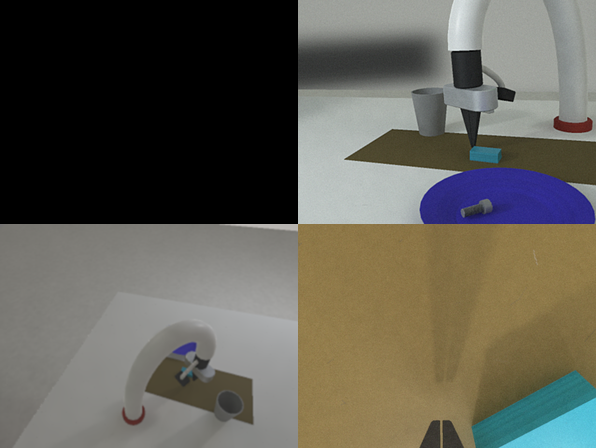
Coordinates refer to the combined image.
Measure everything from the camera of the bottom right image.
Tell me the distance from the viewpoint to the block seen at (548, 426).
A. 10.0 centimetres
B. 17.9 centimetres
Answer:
A
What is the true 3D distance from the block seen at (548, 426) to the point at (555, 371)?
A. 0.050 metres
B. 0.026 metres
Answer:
B
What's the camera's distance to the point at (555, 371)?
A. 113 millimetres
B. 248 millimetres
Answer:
A
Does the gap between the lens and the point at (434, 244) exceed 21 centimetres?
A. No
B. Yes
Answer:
A
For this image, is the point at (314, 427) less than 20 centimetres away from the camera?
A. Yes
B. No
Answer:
A
